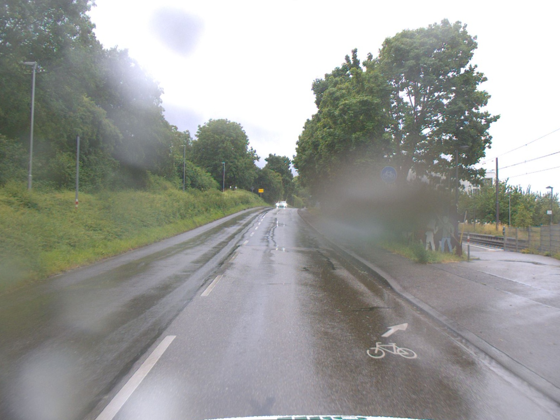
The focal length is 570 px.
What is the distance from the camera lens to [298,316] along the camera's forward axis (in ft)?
26.7

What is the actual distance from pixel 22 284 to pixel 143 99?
39.8 meters

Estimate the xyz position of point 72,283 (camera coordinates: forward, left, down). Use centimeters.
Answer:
(1124, 409, 138)

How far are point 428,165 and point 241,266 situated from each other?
14837 mm

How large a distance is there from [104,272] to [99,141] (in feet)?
87.8

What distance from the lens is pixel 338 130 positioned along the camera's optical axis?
2568 cm

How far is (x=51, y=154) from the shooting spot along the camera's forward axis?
35377mm

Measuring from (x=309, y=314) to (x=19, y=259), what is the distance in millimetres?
6794

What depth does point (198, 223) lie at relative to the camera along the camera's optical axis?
33.9 metres

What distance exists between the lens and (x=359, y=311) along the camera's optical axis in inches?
334

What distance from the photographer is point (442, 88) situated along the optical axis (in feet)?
77.6

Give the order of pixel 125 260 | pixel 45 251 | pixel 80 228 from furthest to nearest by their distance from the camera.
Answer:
pixel 80 228, pixel 125 260, pixel 45 251

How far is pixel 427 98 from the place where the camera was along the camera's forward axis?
26187 millimetres

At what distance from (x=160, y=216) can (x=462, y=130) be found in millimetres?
14932

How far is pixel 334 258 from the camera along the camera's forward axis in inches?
689

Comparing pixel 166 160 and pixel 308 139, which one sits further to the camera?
pixel 308 139

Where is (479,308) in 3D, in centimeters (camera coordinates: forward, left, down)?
(837, -298, 141)

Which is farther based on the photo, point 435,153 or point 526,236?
point 526,236

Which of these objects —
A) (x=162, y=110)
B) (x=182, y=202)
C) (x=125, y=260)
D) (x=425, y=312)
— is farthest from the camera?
(x=162, y=110)

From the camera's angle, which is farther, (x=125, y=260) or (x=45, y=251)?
(x=125, y=260)

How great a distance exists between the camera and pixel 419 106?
85.9 feet

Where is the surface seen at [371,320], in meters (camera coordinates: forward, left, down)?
(7.83, -1.28, 1.47)

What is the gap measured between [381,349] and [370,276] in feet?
22.5
